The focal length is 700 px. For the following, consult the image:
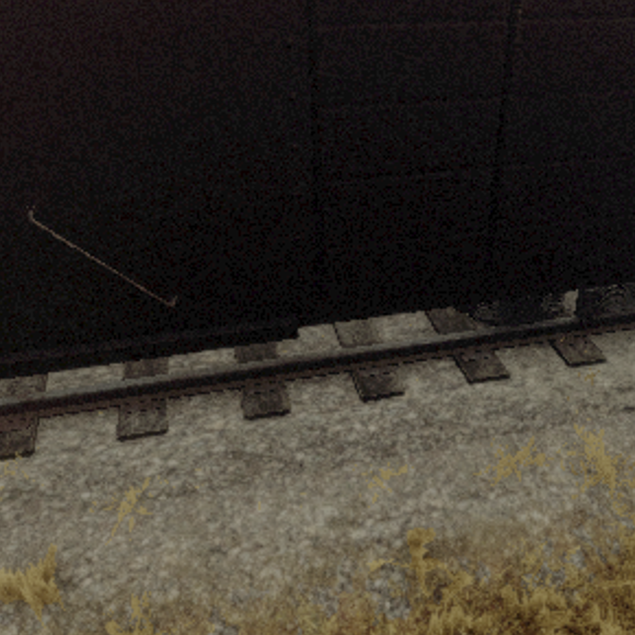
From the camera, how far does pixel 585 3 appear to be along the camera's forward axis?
438 cm

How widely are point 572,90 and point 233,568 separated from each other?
4143 millimetres

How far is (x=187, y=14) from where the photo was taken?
158 inches

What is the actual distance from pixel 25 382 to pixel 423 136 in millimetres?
4297

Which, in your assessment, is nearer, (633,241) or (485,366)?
(633,241)

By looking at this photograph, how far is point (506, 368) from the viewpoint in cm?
667

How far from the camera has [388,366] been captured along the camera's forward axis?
6679mm

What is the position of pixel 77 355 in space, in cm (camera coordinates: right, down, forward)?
(-158, 24, 496)

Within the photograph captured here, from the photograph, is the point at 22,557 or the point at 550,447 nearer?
the point at 22,557

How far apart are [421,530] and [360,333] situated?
8.32 ft

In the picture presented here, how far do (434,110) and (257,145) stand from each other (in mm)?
1216

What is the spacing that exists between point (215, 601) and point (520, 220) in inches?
137

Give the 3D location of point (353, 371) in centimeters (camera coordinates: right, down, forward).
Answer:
(37, 48, 664)

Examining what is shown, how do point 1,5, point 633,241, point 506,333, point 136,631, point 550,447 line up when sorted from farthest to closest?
point 506,333, point 550,447, point 633,241, point 136,631, point 1,5

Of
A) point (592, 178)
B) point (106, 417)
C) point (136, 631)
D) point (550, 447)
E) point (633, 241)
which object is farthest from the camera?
point (106, 417)

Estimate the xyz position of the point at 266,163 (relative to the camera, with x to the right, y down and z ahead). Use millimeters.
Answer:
(-315, -1021, 4570)

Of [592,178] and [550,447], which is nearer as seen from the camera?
[592,178]

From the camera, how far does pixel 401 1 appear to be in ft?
13.7

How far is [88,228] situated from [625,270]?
13.7 ft

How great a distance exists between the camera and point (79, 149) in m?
4.32

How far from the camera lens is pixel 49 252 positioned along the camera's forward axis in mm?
4647

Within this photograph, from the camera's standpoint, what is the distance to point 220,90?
427 centimetres

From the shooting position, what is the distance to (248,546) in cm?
531
